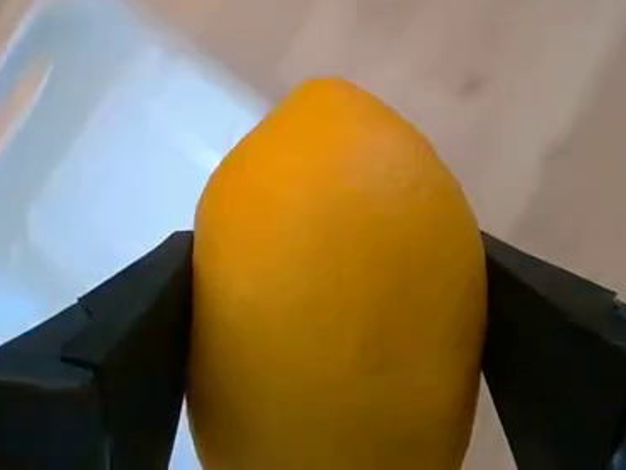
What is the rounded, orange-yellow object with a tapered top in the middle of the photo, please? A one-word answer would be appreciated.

Fruit

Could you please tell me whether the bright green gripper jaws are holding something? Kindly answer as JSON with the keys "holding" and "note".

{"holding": true, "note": "The gripper jaws are black, not bright green."}

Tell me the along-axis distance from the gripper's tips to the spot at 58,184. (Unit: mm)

160 millimetres

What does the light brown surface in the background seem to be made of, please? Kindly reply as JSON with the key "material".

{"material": "wood"}

